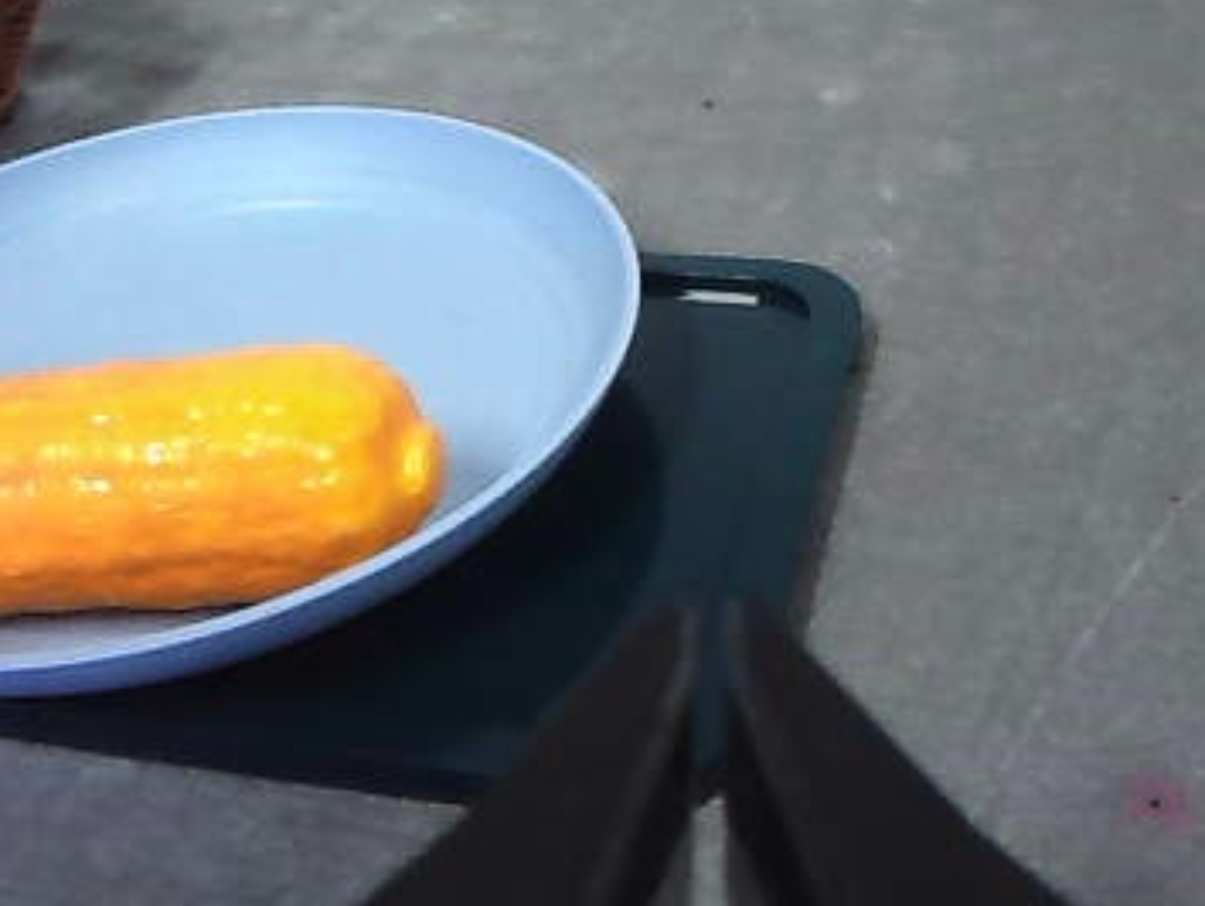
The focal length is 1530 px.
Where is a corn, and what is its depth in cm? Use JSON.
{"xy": [202, 481], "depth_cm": 26.9}
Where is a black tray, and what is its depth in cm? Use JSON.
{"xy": [685, 498], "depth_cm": 32.0}
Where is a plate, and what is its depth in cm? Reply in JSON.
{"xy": [437, 243], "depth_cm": 39.2}
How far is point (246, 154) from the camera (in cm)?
41.5
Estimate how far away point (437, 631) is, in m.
0.291
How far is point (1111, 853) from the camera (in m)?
0.246
